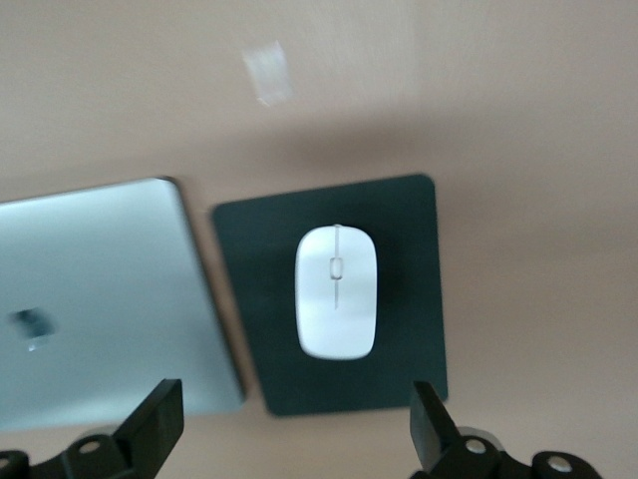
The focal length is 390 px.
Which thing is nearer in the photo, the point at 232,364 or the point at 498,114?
the point at 498,114

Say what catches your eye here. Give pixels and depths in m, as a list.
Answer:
- white mouse (337, 291): 0.282 m

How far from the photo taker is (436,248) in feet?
0.916

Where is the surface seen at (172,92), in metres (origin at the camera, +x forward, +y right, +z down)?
(0.248, -0.096, -0.098)

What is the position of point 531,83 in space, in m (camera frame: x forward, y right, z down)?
(0.234, 0.128, -0.098)

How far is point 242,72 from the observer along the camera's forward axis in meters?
0.241

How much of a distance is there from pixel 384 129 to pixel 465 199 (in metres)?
0.074

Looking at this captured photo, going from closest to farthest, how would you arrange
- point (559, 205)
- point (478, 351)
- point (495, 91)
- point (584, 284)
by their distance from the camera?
1. point (495, 91)
2. point (559, 205)
3. point (584, 284)
4. point (478, 351)

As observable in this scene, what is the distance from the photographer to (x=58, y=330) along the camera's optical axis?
0.319m

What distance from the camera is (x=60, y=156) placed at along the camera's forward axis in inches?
10.57

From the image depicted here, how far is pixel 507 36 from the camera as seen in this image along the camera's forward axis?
225 mm

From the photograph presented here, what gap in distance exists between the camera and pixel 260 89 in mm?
244

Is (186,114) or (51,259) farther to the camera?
(51,259)

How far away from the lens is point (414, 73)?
0.236 meters

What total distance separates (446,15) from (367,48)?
0.048 m

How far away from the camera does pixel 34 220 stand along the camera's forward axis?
0.281 metres

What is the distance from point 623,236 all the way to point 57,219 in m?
0.406

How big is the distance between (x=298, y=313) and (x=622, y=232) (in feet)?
0.778
